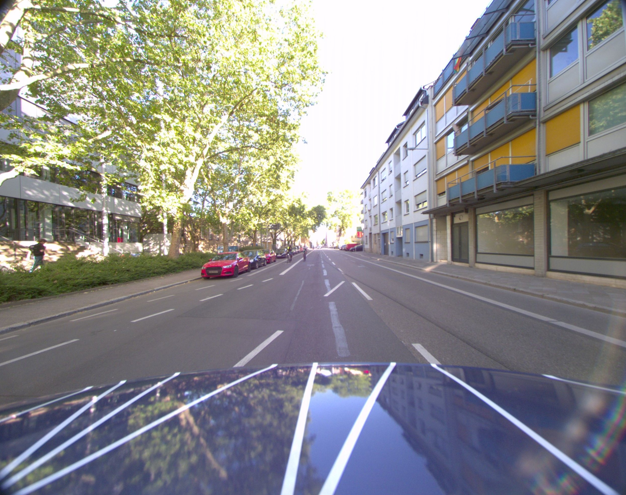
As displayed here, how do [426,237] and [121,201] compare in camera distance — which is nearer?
[426,237]

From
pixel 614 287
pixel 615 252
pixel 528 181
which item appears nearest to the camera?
pixel 614 287

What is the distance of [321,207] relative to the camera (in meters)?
47.6

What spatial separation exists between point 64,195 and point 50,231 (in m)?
5.32

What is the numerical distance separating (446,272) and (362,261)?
10.3 meters

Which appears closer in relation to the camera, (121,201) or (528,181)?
(528,181)

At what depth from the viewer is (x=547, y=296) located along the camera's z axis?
6.72 m

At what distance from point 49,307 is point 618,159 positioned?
16.3 m

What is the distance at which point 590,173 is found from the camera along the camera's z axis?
6798mm

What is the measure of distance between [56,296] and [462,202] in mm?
16979

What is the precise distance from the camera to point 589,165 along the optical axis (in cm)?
641

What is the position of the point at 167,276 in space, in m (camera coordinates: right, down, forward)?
(-8.21, 1.66, 13.20)

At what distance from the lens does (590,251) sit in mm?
12473

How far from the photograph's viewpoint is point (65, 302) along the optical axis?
25.1 feet

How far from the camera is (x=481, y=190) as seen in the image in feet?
33.2

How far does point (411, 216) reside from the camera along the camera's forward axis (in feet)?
70.2

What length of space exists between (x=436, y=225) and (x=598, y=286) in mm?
10056

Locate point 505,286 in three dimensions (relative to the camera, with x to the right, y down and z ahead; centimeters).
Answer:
(701, 142, 822)

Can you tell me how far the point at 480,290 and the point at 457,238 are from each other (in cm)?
728

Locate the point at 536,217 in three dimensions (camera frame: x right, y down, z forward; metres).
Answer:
(8.90, -1.18, 8.98)

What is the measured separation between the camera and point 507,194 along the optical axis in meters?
9.65

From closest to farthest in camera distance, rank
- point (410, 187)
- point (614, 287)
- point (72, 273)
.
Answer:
1. point (614, 287)
2. point (72, 273)
3. point (410, 187)

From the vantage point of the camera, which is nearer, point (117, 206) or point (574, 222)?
point (574, 222)
